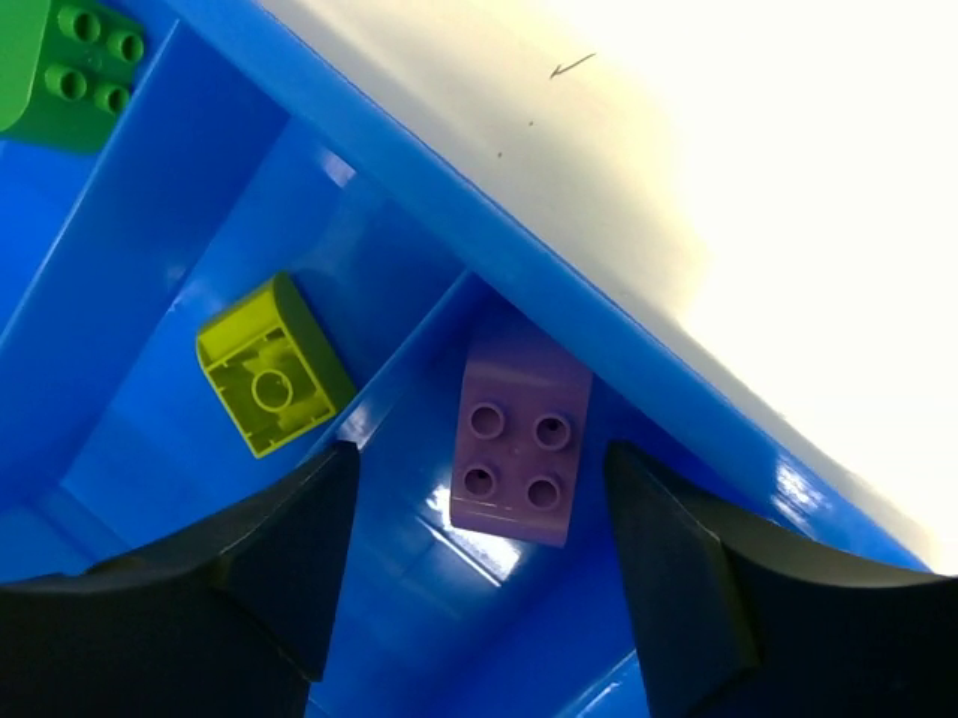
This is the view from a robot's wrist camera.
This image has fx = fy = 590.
**How far must the jaws travel forward to reach the level of the green brick located at (71, 56)? Reply in plain English.**
The gripper's remaining advance to be level with the green brick located at (71, 56) is 3.6 inches.

**Along the line the hand is pointing, how far ahead of the fingertips does the small yellow-green lego located at (280, 382) lie? Reply in plain English.**
The forward offset of the small yellow-green lego located at (280, 382) from the gripper's fingertips along the gripper's pointing direction is 1.3 inches.

**How far do I need to slide sideways to line up with the green brick located at (71, 56)? Reply in plain English.**
The arm's lateral step to align the jaws with the green brick located at (71, 56) is 4.5 inches to the left.

**Is the robot's tool lined up with the purple lego located at (524, 403), allowing 1.3 inches of error? Reply YES or NO.**
YES

**Along the tool's pointing axis, how far past the tip is the purple lego located at (524, 403)? Reply in plain English.**
Counting only the direction the gripper points, the purple lego located at (524, 403) is ahead of the jaw tips by 0.3 inches.

